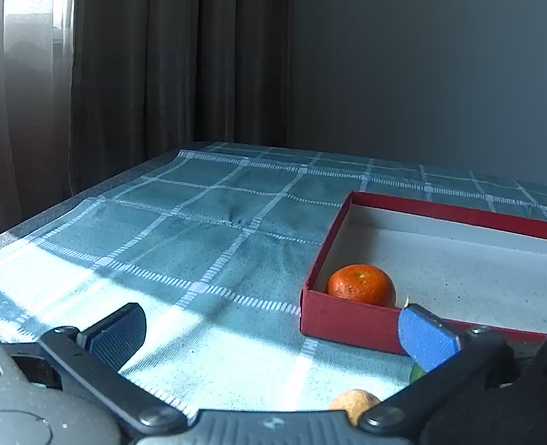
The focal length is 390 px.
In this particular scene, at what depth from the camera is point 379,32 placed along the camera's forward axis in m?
1.116

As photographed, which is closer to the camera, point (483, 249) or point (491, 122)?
point (483, 249)

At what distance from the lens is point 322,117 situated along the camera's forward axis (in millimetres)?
1315

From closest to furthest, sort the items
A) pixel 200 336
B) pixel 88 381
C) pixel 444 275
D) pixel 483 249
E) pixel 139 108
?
pixel 88 381, pixel 200 336, pixel 444 275, pixel 483 249, pixel 139 108

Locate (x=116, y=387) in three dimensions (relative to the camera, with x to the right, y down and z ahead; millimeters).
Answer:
(-33, 35, 71)

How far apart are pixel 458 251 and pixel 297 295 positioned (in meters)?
0.171

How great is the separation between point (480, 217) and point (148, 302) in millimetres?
314

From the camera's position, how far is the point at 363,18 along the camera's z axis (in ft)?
3.684

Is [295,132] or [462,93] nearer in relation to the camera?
[462,93]

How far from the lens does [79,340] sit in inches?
3.63

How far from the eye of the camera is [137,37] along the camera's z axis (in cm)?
76.3

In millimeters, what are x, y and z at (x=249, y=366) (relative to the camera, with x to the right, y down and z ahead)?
(-13, 81, 205)

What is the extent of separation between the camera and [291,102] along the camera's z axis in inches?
53.01

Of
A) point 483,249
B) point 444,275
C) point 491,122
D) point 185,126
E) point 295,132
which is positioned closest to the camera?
point 444,275

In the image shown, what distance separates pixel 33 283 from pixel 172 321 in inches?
4.97

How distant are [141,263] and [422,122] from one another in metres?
1.094

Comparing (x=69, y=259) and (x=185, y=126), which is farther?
(x=185, y=126)

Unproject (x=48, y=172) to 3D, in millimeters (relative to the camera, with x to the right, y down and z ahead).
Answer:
(-471, -103, 703)

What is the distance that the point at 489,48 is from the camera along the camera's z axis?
3.133ft

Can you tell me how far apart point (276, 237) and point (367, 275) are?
13.7 centimetres

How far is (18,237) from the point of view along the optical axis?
0.325 metres

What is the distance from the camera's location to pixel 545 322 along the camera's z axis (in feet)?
0.762

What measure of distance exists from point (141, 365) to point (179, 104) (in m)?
0.780
